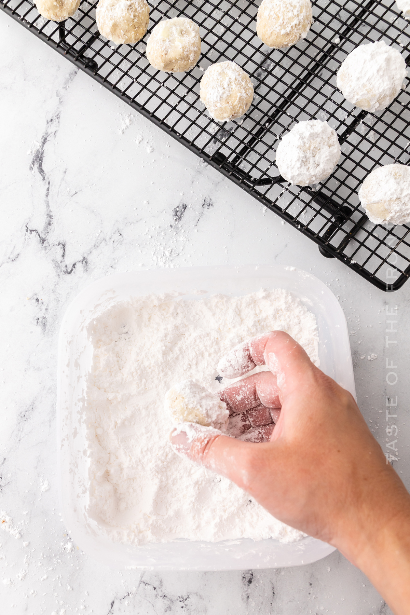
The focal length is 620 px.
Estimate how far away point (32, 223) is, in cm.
40.1
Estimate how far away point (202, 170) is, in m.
0.395
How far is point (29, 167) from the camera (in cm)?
40.2
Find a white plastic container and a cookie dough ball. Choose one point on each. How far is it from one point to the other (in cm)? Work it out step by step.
White plastic container: pixel (77, 398), depth ≈ 37.2 cm
Cookie dough ball: pixel (308, 153), depth ≈ 34.3 cm
Difference across the image ≈ 19.3 cm
Depth difference = 37.2 - 34.3 = 2.9 cm
Distance = sqrt(difference across the image^2 + depth difference^2) = sqrt(19.3^2 + 2.9^2) = 19.5 cm
